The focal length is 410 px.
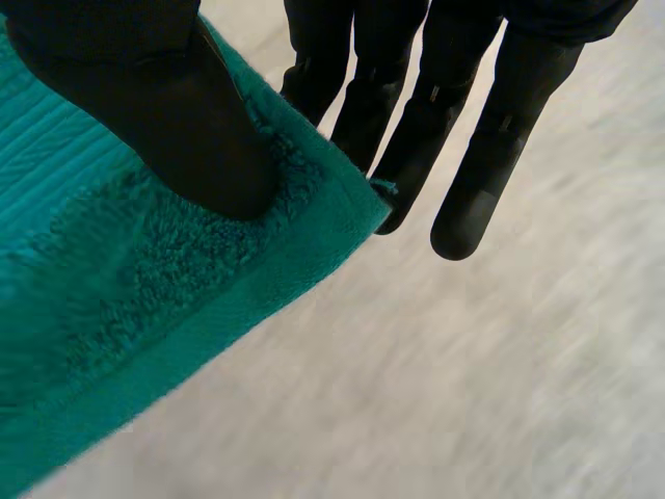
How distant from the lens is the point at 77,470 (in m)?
0.52
